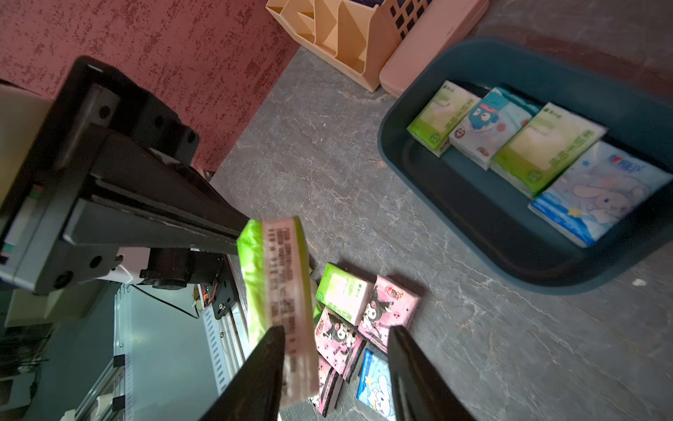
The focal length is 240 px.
Vector, fingertips to the green packet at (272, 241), camera axes x right, y down, z forward, centimetres.
(-2.5, -3.7, 0.3)

